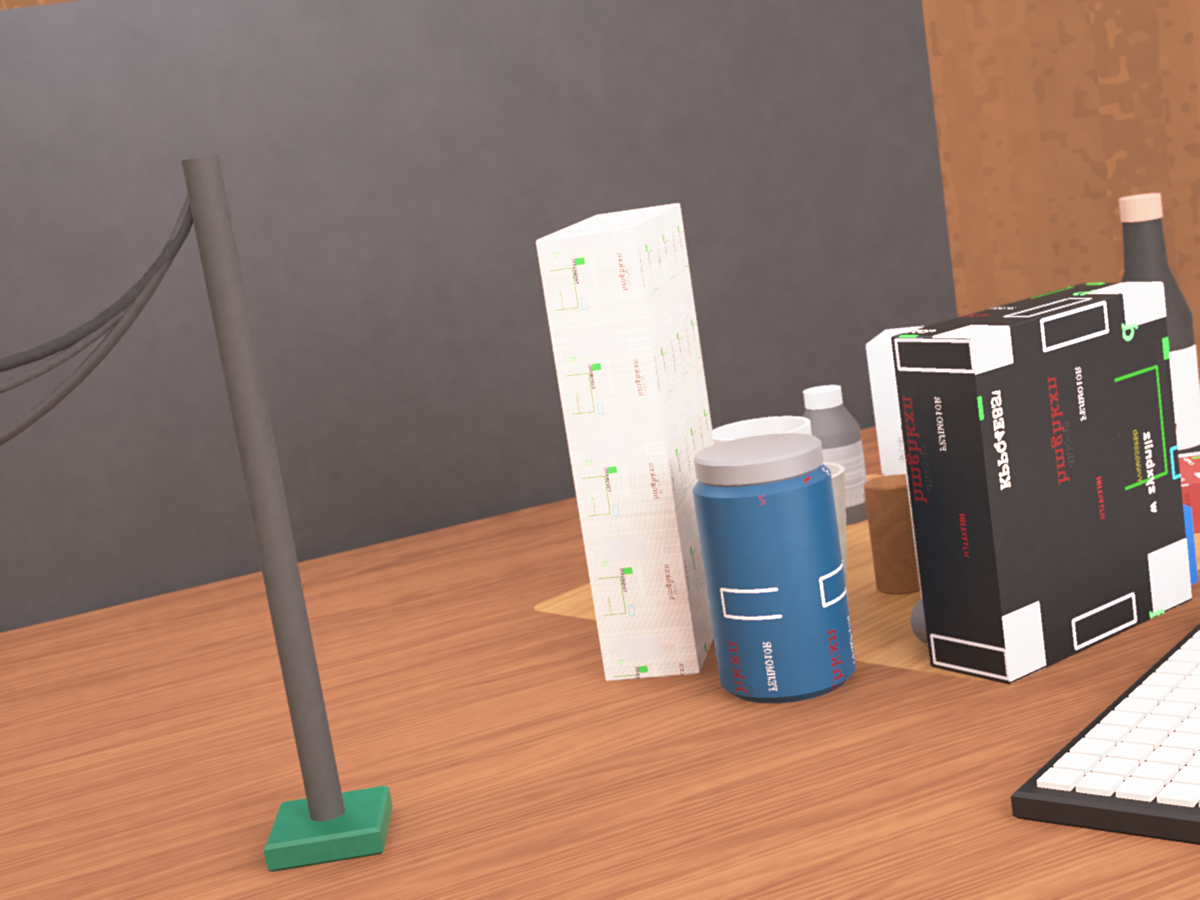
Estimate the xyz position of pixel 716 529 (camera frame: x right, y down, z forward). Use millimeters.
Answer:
(67, 46, 990)

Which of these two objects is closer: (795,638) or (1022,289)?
(795,638)

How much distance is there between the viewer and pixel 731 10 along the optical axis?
5.458 ft

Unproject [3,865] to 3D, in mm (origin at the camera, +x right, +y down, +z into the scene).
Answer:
(-328, 228, 939)

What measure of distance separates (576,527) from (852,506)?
267 mm

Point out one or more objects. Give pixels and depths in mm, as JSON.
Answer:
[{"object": "box", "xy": [634, 431], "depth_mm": 1050}, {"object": "jar", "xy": [773, 568], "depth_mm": 979}]

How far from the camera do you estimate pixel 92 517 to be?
4.908ft

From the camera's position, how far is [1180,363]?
1282 millimetres

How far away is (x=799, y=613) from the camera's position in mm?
985

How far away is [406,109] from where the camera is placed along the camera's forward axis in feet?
5.106

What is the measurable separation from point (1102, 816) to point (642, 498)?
37.5cm

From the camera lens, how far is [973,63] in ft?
14.194

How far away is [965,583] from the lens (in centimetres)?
98.3

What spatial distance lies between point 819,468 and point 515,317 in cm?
67.0

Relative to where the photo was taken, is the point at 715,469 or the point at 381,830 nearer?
the point at 381,830

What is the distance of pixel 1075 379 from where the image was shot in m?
0.989

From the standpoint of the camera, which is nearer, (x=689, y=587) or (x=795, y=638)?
(x=795, y=638)

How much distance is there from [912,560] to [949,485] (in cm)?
20.3
